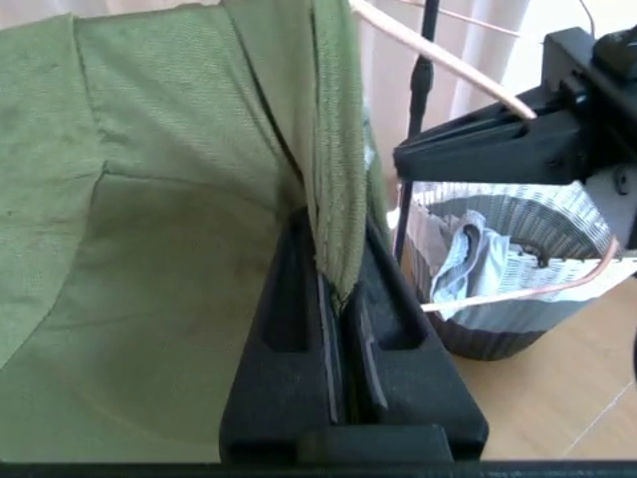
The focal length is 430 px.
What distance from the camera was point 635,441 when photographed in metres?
1.068

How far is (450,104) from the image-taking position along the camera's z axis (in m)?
1.322

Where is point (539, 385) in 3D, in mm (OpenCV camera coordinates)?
(572, 381, 1152)

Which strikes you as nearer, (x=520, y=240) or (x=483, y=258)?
(x=483, y=258)

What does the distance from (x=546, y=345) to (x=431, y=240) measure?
562mm

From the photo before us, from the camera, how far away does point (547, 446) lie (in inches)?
41.56

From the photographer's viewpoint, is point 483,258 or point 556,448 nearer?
point 483,258

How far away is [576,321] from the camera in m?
1.276

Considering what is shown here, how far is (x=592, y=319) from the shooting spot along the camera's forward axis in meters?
1.285

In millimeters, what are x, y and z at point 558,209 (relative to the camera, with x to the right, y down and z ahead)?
(601, -76, 1120)

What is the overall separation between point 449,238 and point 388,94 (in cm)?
45.7

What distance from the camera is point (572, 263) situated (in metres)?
0.855

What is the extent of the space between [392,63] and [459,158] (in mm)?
965

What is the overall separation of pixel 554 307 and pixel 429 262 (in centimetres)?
29.0

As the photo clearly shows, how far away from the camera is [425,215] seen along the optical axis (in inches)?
37.26

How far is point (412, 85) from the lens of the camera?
683 mm

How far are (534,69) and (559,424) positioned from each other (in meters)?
0.992

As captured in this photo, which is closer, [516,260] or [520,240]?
[516,260]

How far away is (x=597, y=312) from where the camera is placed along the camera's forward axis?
1298 mm

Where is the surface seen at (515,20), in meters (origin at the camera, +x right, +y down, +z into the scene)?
(0.548, -0.612, 1.231)

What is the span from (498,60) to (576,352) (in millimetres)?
877
